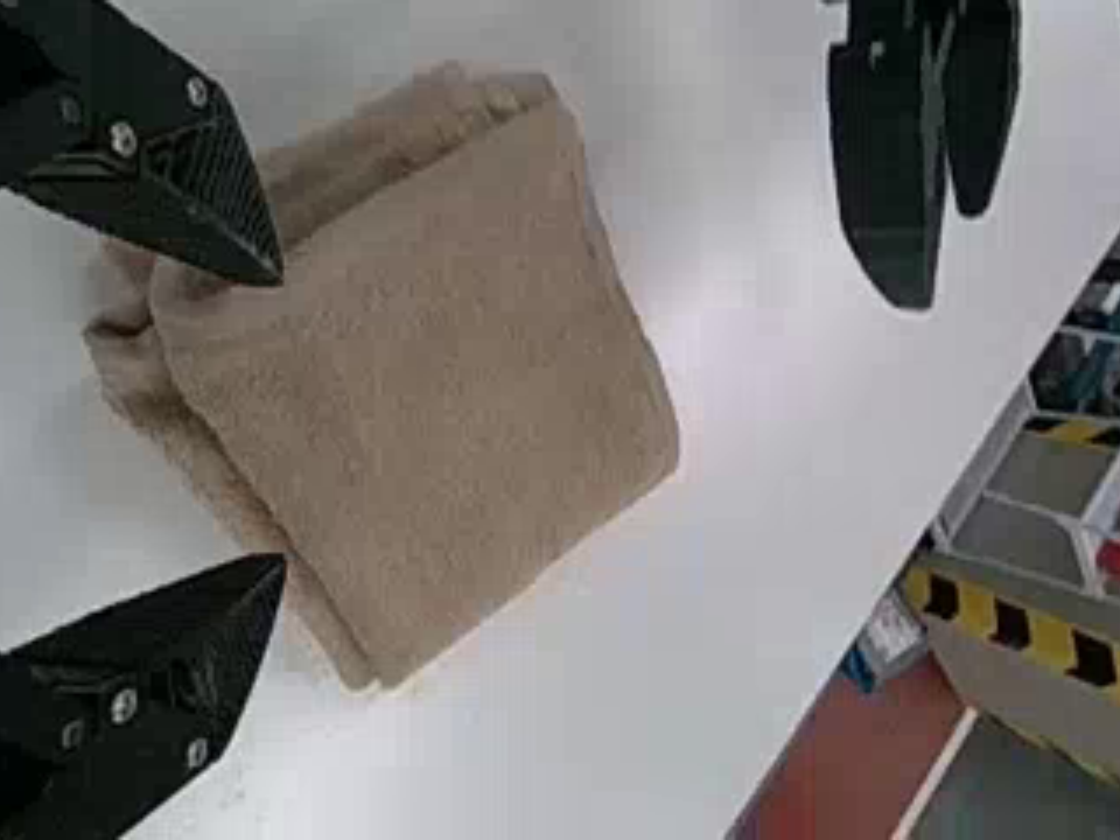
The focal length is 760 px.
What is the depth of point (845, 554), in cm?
53.7
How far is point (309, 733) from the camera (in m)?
0.334
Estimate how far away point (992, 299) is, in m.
0.580
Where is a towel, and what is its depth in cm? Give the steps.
Location: (404, 411)
Edge pixels: (279, 153), (527, 583)
Size in the image = √((527 - 279)² + (583 - 153)²) = 496 px
True size ≈ 20.6 cm
Distance = focal length × true size / size in the image = 760 × 20.6 / 496 = 31.6 cm
